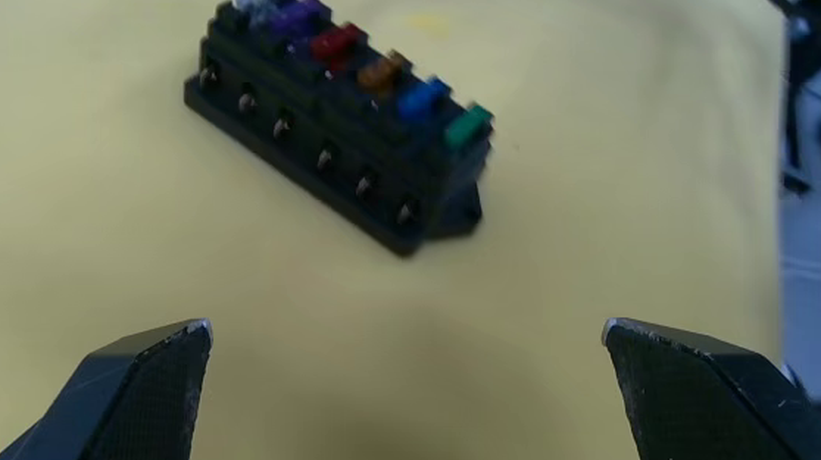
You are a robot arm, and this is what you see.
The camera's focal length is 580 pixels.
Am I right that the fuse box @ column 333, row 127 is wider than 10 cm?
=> no
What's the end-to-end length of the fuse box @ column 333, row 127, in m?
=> That's around 0.108 m.
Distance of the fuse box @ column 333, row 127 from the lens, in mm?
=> Close to 181 mm.
